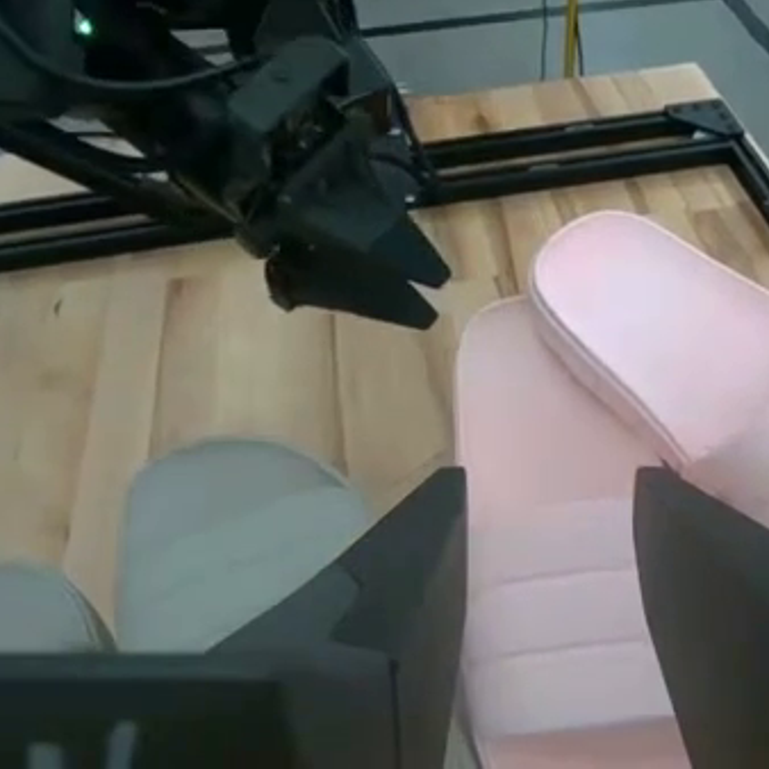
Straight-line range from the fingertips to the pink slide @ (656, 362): 197 millimeters.
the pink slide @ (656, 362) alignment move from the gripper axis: 56 millimeters to the right, 48 millimeters down.
